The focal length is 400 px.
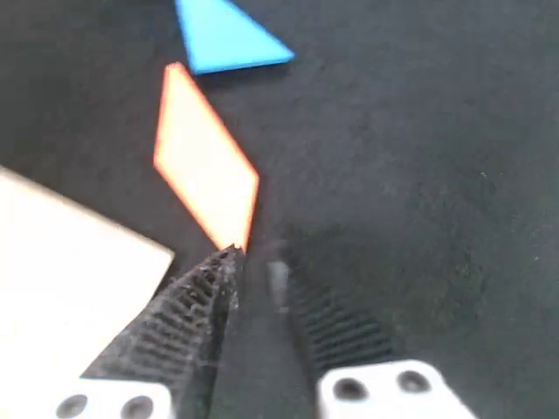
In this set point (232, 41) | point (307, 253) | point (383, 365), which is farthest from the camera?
point (307, 253)

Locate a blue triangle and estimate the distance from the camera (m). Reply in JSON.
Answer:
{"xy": [224, 36], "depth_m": 0.141}

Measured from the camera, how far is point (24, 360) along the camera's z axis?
0.15m

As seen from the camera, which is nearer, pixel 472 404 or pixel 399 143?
pixel 399 143

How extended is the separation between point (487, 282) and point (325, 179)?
0.297ft

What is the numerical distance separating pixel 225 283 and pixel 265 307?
2.20 inches

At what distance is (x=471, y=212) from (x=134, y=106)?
14.5 cm

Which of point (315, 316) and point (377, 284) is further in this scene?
point (377, 284)

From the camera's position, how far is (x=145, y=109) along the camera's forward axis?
145 millimetres

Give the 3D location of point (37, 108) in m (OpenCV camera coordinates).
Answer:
(-0.082, -0.033, 0.139)

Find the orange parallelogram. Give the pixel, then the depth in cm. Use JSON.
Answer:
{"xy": [204, 166], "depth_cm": 14.9}

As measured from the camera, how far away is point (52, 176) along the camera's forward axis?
5.60 inches

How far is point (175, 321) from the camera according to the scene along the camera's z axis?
0.10 m

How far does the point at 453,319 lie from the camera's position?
0.18 metres

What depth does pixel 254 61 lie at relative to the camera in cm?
14.4

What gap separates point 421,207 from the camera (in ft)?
0.56

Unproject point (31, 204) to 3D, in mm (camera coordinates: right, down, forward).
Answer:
(-86, 0, 141)

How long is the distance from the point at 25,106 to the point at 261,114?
0.271 feet

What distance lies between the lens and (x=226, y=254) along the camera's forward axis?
127 millimetres
